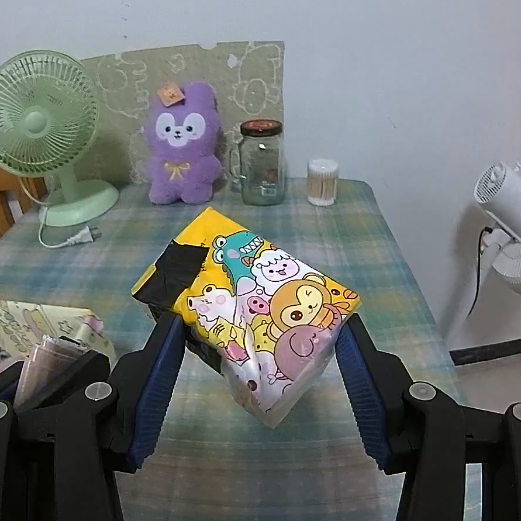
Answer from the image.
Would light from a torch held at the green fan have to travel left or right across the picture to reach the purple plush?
right
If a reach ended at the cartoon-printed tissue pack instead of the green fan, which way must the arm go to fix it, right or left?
left
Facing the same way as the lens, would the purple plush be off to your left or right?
left
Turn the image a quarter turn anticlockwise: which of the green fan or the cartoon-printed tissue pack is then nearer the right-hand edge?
the cartoon-printed tissue pack
